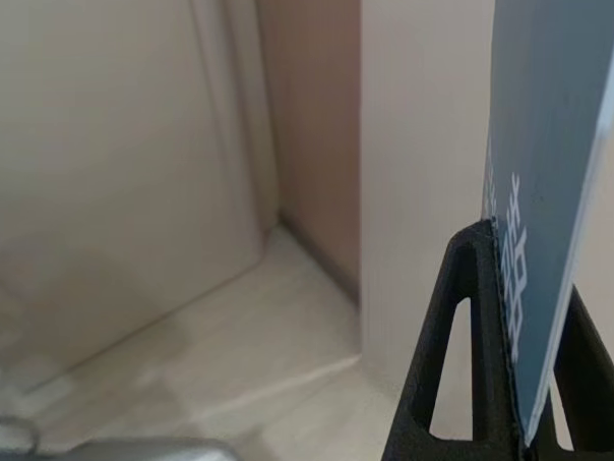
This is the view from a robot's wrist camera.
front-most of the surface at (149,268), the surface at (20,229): the surface at (20,229)
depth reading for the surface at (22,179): 84 cm
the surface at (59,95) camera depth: 80 cm
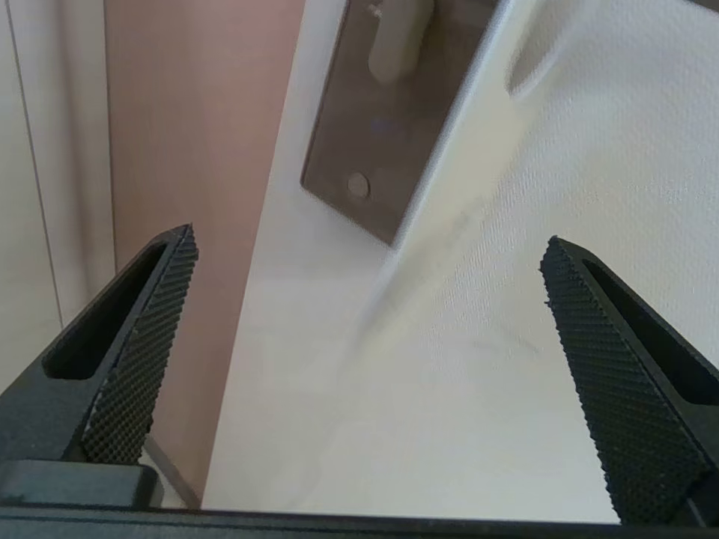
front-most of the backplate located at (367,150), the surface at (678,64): the surface at (678,64)
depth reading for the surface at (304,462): 42 cm
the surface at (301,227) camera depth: 29 cm
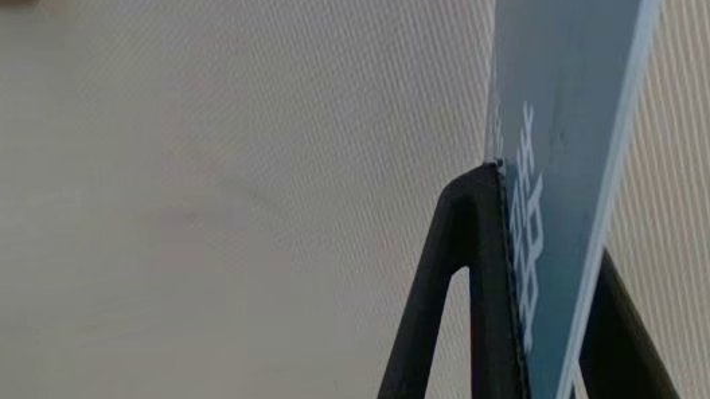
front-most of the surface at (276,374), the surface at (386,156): the surface at (386,156)
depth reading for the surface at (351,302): 17 cm
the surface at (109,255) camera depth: 23 cm
